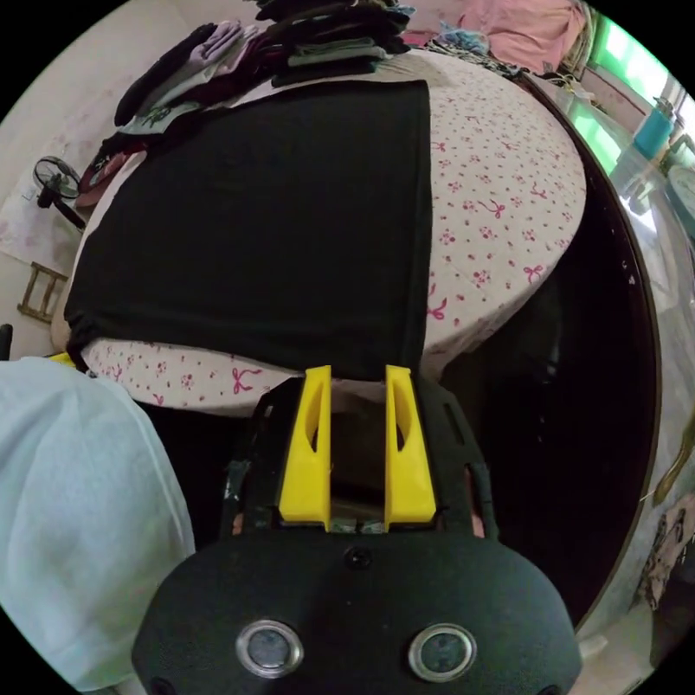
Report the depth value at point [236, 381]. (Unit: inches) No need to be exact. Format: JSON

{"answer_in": 8}

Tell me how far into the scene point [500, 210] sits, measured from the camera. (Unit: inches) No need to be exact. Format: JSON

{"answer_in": 8}

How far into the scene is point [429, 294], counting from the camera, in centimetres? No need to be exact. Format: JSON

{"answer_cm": 19}

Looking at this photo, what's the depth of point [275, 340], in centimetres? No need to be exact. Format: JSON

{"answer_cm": 20}

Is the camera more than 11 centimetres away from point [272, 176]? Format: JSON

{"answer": true}

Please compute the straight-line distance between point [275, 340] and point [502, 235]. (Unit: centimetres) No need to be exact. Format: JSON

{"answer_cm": 24}

